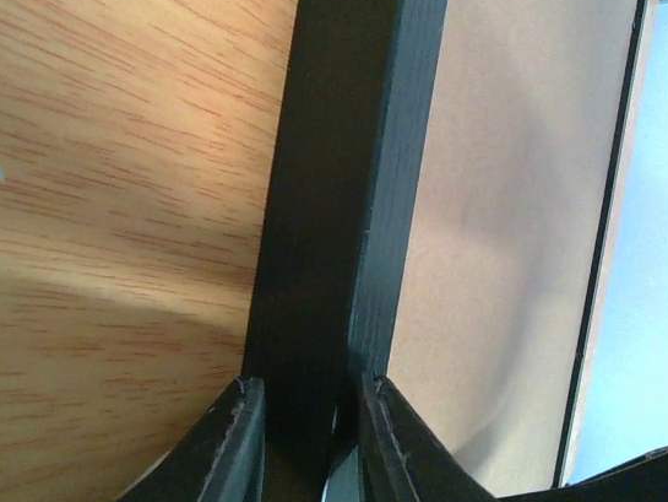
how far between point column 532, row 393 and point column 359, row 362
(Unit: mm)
251mm.

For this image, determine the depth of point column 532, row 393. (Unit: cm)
30.9cm.

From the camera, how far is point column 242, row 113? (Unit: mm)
91mm.

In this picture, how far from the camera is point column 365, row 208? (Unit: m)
0.094m.

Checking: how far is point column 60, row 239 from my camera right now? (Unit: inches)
2.6in.

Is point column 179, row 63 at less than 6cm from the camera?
Nope.

